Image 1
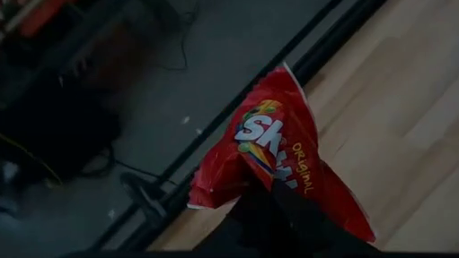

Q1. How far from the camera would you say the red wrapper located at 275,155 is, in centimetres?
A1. Approximately 10.3 cm

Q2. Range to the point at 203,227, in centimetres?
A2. Approximately 31.5 cm

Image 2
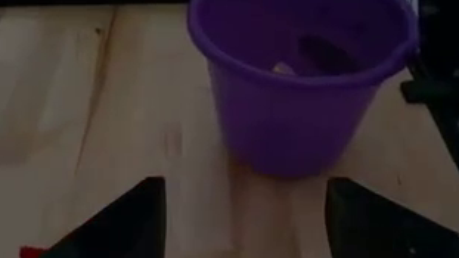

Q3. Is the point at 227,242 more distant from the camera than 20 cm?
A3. Yes

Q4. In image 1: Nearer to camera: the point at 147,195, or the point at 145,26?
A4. The point at 147,195

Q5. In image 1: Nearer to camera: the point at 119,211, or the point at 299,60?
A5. The point at 299,60

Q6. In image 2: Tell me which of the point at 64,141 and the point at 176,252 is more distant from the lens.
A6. The point at 64,141

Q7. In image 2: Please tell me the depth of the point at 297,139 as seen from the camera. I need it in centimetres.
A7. Approximately 35.5 cm

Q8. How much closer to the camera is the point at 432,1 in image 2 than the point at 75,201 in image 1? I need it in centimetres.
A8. 142.9 cm

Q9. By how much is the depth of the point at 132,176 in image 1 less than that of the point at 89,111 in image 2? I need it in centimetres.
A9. 9.0 cm

